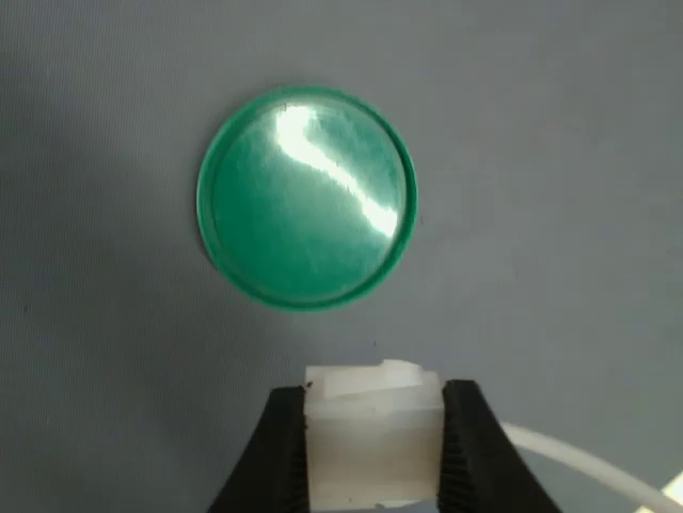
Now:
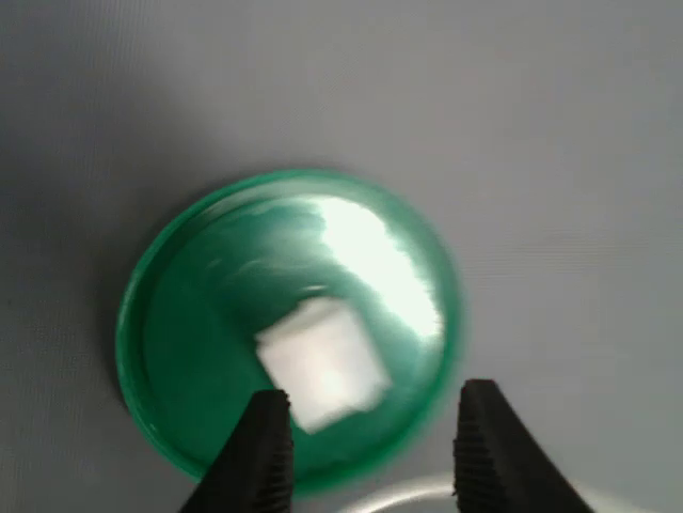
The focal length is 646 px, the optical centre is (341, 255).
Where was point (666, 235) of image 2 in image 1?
[576, 151]
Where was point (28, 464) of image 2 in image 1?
[144, 302]
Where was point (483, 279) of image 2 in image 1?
[450, 181]
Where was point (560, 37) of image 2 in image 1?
[497, 14]
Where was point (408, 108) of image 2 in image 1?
[396, 61]
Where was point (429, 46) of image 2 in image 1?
[410, 20]
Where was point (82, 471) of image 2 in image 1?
[180, 309]
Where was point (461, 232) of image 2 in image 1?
[434, 147]
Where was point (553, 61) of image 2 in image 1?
[492, 30]
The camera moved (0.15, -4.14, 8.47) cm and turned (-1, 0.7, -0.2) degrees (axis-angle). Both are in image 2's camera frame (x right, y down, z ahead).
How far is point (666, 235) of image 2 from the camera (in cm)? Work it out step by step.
Match in image 1: (576, 151)
Lens distortion: small
Without the rotation = (576, 151) rotated by (1, -0.7, 0.2) degrees = (568, 141)
Disparity in x = 568 - 666 = -98 px
Pixels from centre = 568 - 341 = 227 px
Depth = (focal length * move right - pixels from centre * move ahead) / disparity = (646 * 0.15 - 227 * 8.47) / (-98) = (96.9 - 1922.69) / (-98) = -1825.79 / (-98) = 18.6 cm
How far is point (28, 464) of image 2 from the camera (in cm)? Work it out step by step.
Match in image 1: (144, 302)
Lens distortion: small
Without the rotation = (144, 302) rotated by (1, -0.7, 0.2) degrees = (135, 290)
Disparity in y = 290 - 464 = -174 px
Pixels from centre = 290 - 255 = 35 px
Depth = (focal length * move down - pixels from centre * move ahead) / disparity = (646 * (-4.14) - 35 * 8.47) / (-174) = (-2674.44 - 296.45) / (-174) = -2970.89 / (-174) = 17.1 cm
